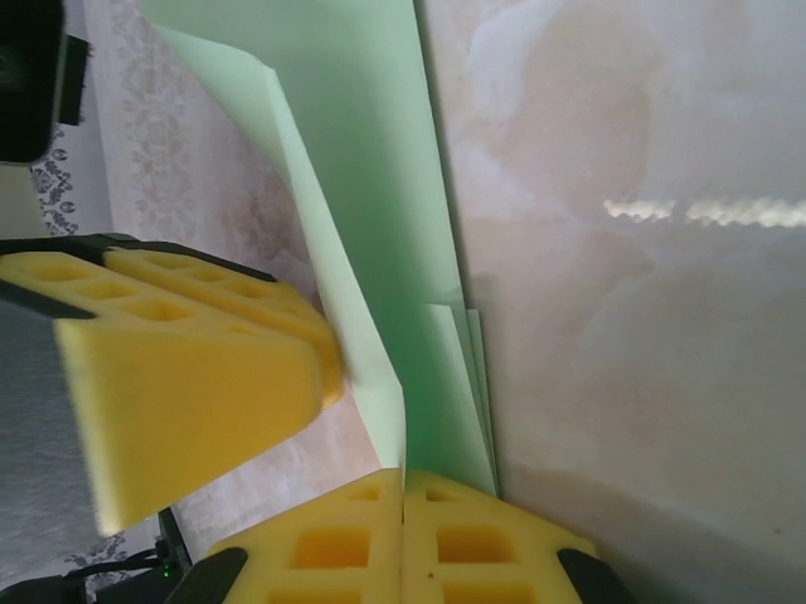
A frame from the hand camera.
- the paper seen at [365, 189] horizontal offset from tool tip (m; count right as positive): -0.007
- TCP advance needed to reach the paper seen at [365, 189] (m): 0.019
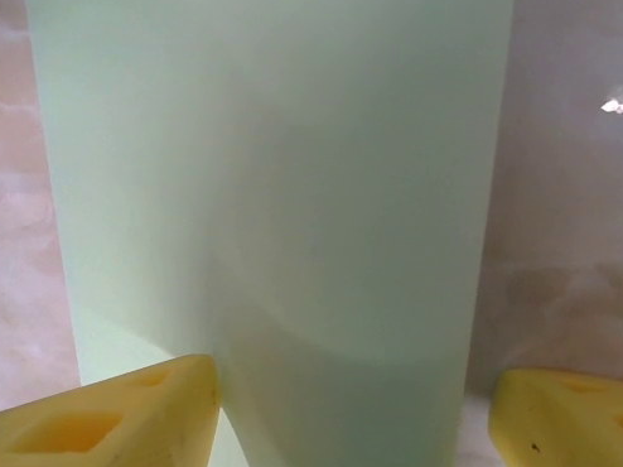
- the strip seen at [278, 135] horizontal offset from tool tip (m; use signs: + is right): -0.013
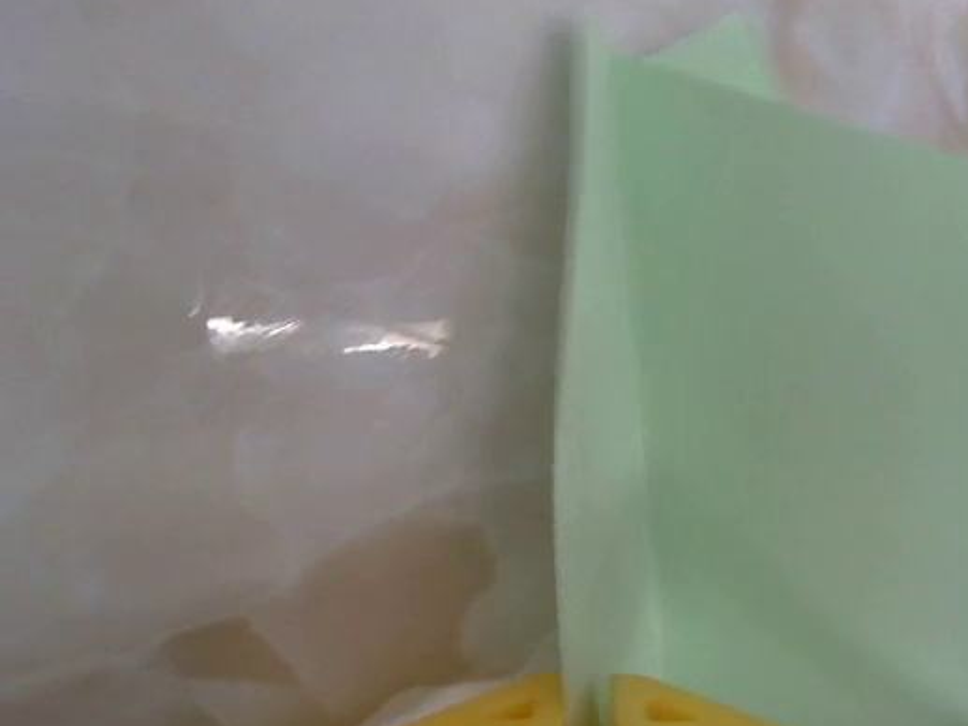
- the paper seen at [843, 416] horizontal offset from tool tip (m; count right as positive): +0.046
